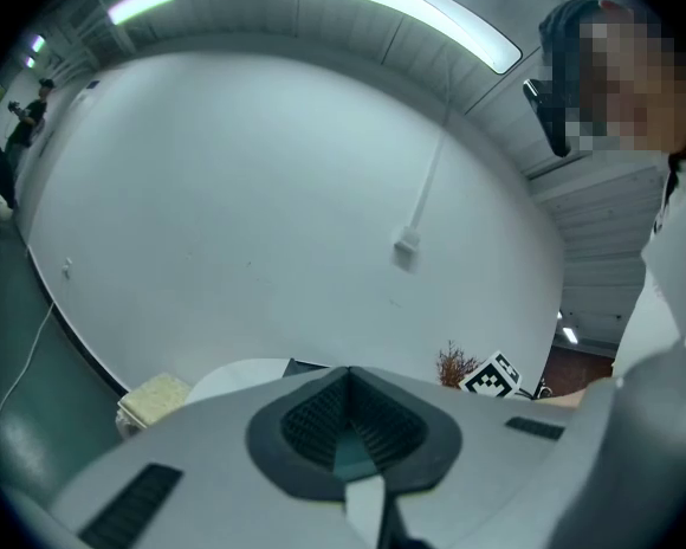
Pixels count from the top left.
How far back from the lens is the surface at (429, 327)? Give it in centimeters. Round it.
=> 74
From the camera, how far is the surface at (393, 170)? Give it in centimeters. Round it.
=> 75
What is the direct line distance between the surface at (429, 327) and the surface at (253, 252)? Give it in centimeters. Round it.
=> 80
